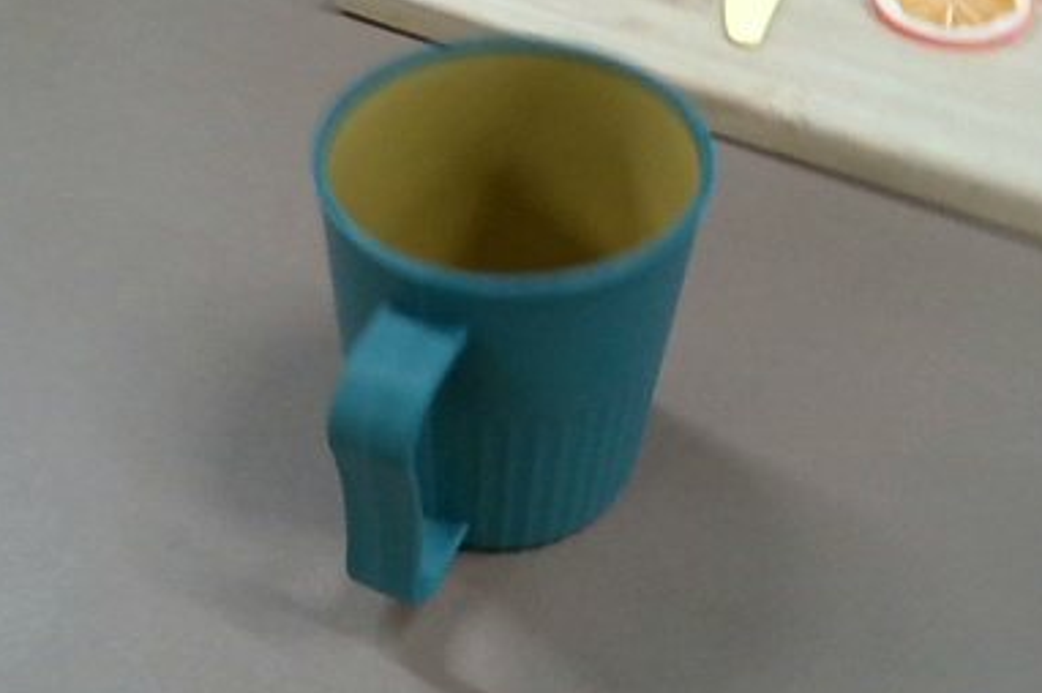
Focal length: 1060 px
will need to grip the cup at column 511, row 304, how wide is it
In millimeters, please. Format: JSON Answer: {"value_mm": 71}
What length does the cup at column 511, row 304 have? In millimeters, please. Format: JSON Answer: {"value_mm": 122}
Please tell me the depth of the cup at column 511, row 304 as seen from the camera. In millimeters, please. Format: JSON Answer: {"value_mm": 198}
